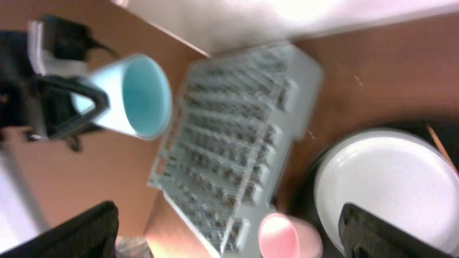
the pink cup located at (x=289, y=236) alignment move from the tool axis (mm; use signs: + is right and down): 100, 246
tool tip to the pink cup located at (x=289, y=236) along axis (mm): 200
